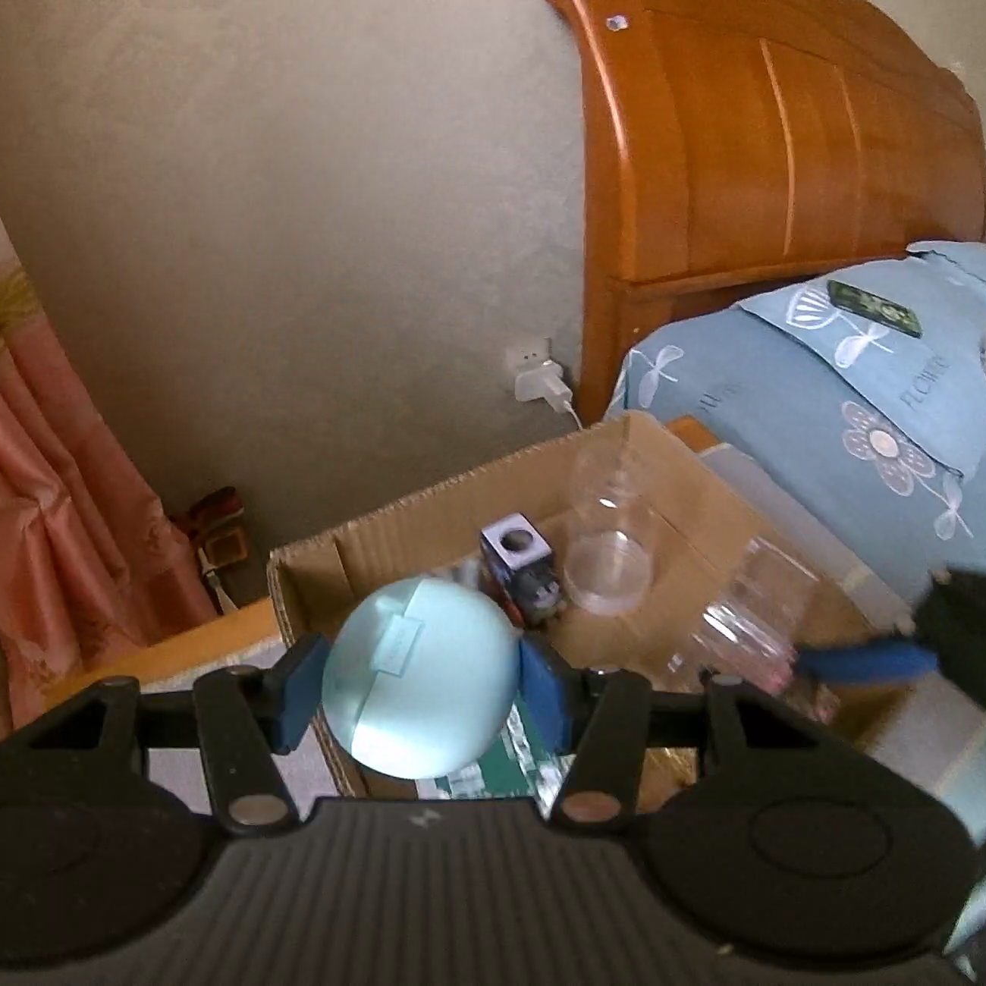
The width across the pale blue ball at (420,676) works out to 5 cm.
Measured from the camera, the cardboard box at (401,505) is 31 cm away.
